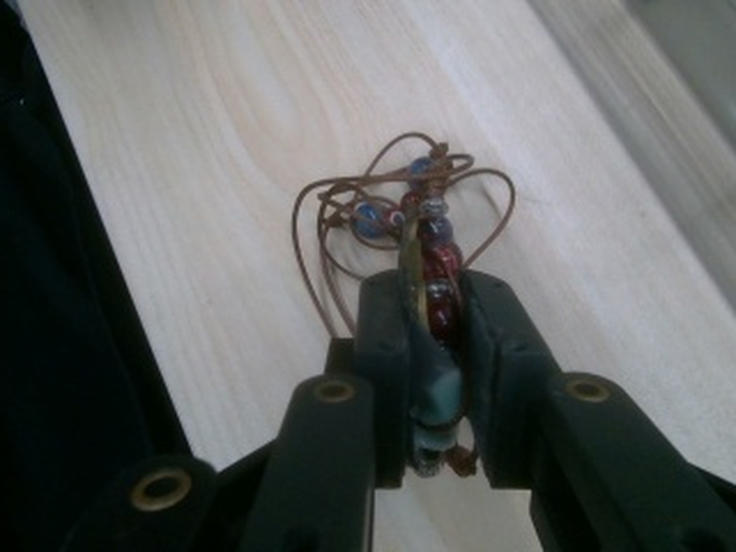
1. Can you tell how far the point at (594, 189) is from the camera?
0.129 metres
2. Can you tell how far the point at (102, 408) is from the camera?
0.185 metres
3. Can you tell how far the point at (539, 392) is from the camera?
0.071 metres
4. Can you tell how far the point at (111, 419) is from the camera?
0.183 metres
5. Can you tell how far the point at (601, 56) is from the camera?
0.134 metres
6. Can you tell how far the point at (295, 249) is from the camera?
0.140 metres
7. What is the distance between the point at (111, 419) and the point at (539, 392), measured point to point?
0.166 metres
